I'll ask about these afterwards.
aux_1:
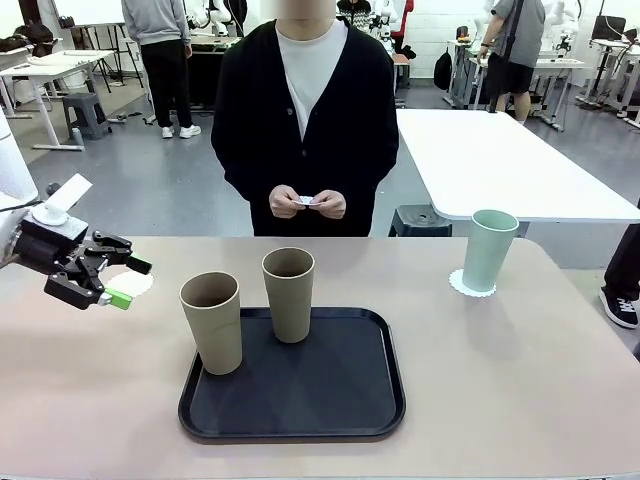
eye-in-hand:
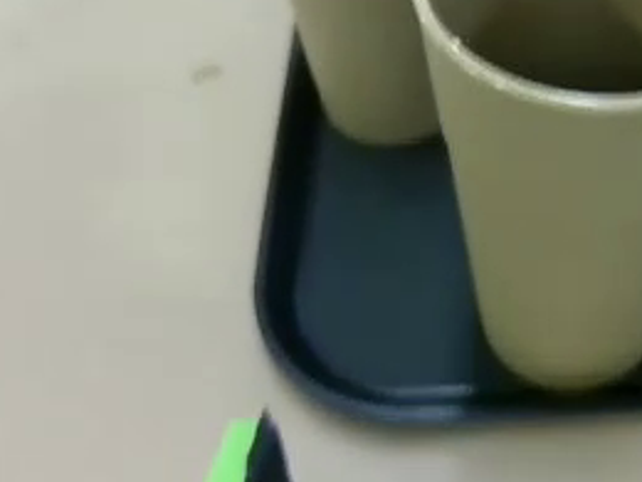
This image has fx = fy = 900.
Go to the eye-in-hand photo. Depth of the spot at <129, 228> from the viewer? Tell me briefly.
Depth: 0.36 m.
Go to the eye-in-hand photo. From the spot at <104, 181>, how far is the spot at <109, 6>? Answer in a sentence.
It comes to 0.11 m.
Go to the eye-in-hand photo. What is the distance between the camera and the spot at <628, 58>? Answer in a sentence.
I'd estimate 0.26 m.
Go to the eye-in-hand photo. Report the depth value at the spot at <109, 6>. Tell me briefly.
0.44 m.
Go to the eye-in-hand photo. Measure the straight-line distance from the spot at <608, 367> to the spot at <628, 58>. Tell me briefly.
Roughly 0.10 m.
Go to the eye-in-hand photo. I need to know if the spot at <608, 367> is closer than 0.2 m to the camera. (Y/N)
N.
